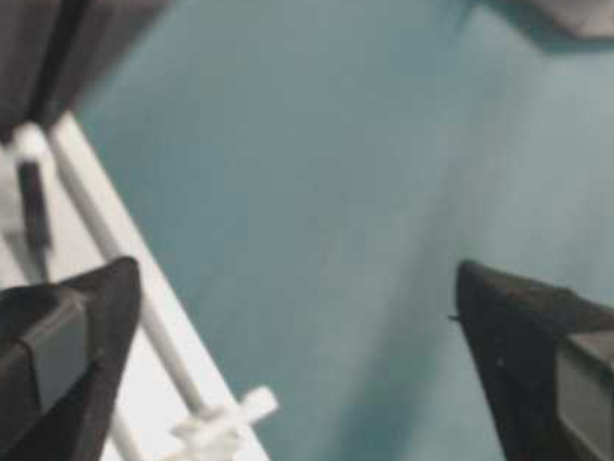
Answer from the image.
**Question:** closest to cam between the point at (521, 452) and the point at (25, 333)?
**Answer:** The point at (25, 333).

